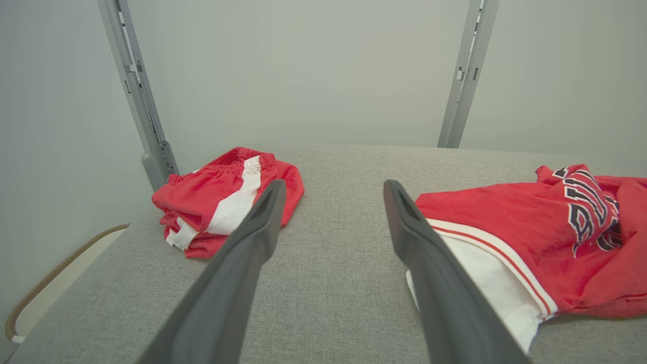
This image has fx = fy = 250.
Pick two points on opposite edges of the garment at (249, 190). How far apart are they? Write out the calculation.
Real span ≈ 18.2 cm
Edges: (165, 226), (297, 170)
Span in pixels = √((297 - 165)² + (226 - 170)²) = 143 px
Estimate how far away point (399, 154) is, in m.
0.470
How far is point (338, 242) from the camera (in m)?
0.272
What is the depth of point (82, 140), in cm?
54.0
